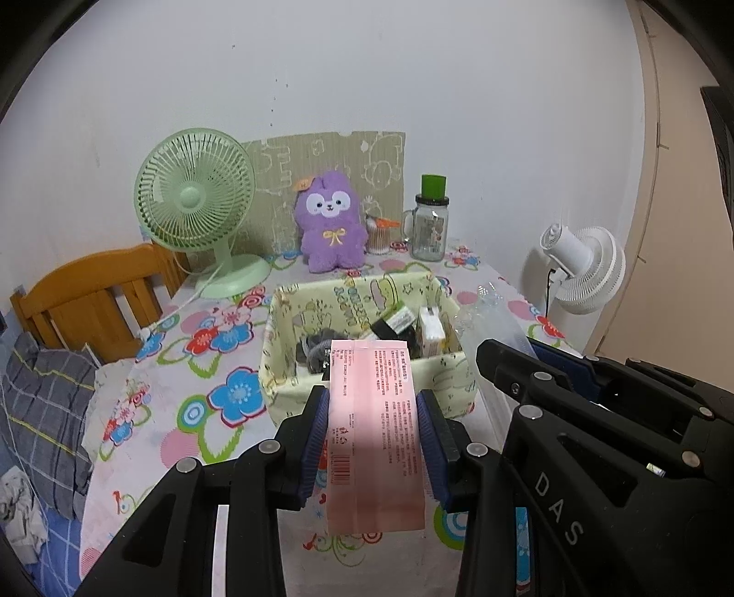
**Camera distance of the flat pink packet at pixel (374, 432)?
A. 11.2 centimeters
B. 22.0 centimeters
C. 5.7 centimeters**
A

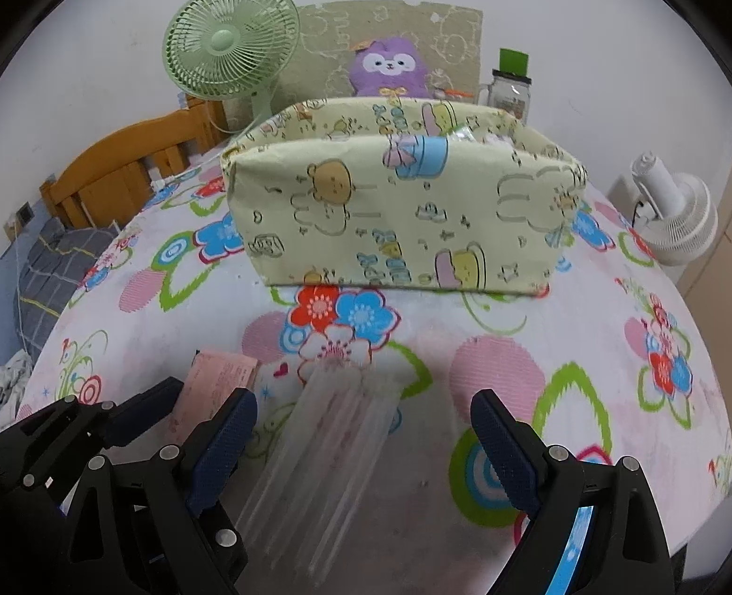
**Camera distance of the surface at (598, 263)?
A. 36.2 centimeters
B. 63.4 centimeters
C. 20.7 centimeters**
C

